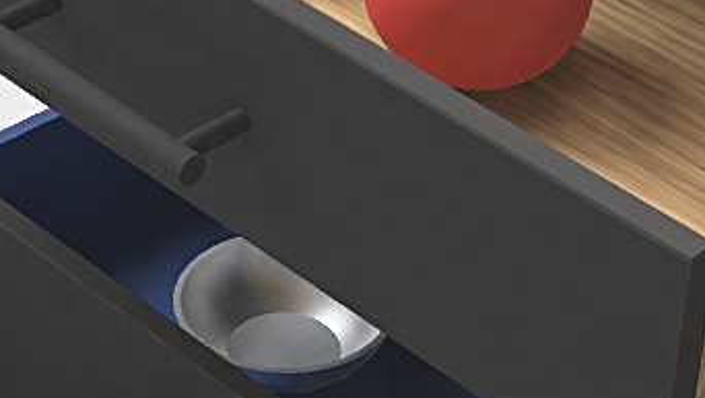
Query: Estimate the distance from the camera to the bowl @ (271, 320).
Options: 2183 millimetres | 1145 millimetres
Result: 1145 millimetres
Query: From where this photo was taken, how far away is the surface at (87, 363)?
Options: 1043 millimetres | 1736 millimetres | 2888 millimetres
Result: 1043 millimetres
Query: In terms of distance from the camera, does the surface at (145, 289) exceed the surface at (557, 178)?
Options: Yes | No
Result: Yes
Query: Find the distance between the surface at (386, 378) and the camera.
Options: 1122 millimetres | 180 millimetres | 331 millimetres | 610 millimetres
Result: 1122 millimetres
Query: what is distance between the bowl @ (271, 320) and the surface at (87, 363)
Options: 125 millimetres | 70 millimetres
Result: 125 millimetres
Query: So how much further back is the surface at (56, 256) than the surface at (460, 221), then?
Options: 96 millimetres | 139 millimetres | 200 millimetres | 287 millimetres
Result: 287 millimetres
Query: The surface at (574, 394) from the surface at (460, 221), distance?
Options: 95 millimetres | 38 millimetres | 24 millimetres | 60 millimetres
Result: 60 millimetres
